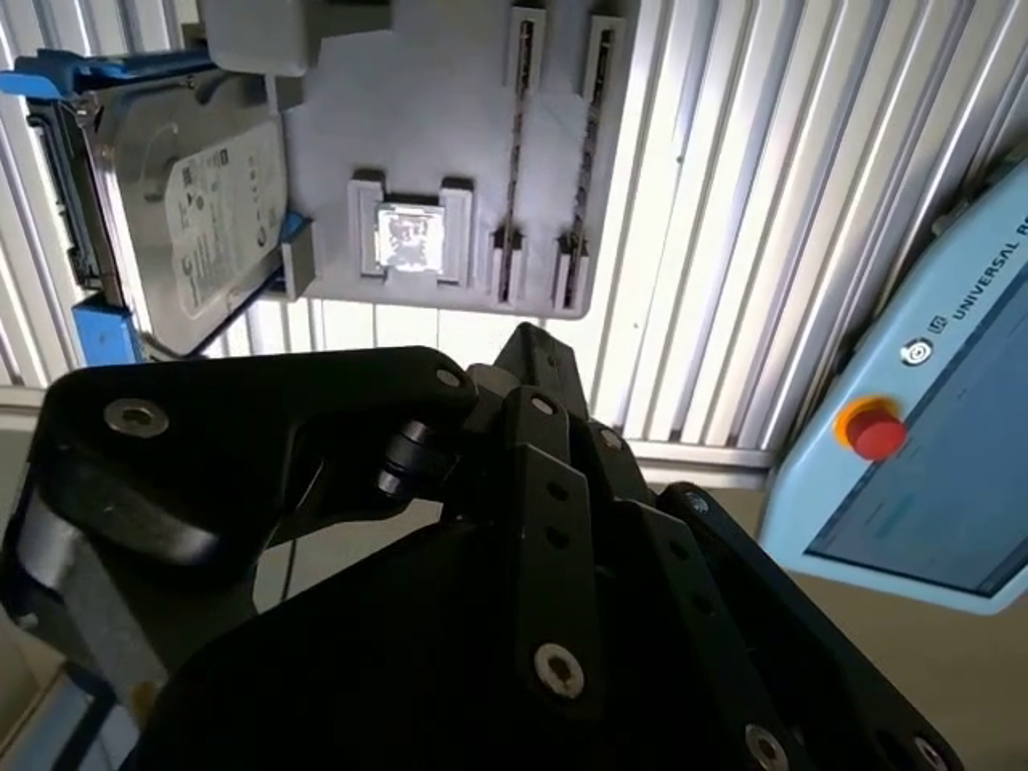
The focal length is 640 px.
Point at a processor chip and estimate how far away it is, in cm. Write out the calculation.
Location: (410, 236)
Edges: (376, 238), (444, 238)
Size in the image = 444 − 376 = 68 px
Actual size ≈ 3.6 cm
Distance from the camera = focal length × actual size ÷ size in the image = 640 × 3.6 ÷ 68 = 33.9 cm
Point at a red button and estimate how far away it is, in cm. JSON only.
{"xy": [874, 431], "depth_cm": 35.1}
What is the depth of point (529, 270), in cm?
35.8
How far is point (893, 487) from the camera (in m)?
0.403
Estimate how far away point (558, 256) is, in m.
0.346
